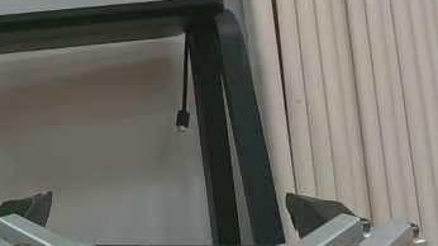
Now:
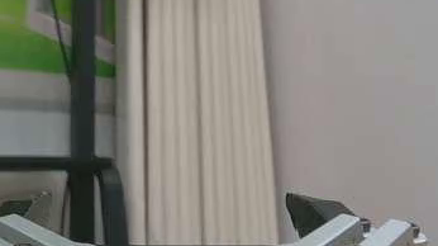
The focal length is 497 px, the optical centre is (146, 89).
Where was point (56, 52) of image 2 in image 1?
out of view
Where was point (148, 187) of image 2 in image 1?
[281, 40]
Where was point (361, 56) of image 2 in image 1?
out of view
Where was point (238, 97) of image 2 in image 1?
out of view
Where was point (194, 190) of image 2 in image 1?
[340, 39]
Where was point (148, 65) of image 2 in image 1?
out of view
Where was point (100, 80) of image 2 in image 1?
out of view
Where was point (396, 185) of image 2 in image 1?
out of view
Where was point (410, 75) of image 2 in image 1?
out of view
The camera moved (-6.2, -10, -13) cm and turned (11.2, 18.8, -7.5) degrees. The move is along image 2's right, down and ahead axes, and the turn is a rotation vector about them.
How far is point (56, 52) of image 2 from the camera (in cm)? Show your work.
In image 1: out of view, so can't triangulate
Estimated depth ≈ 110.8 cm
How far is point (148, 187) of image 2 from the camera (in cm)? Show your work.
In image 1: (281, 40)
Lens distortion: small
With the camera's turn undone = (281, 40) rotated by (-11.2, -18.8, 7.5) degrees = (113, 145)
Disparity in y = 145 - 187 = -42 px
Pixels from centre = 145 - 89 = 56 px
Depth = (focal length * move down - pixels from centre * move ahead) / disparity = (497 * (-10) - 56 * (-13)) / (-42) = (-4970 - (-728)) / (-42) = -4242 / (-42) = 101.0 cm
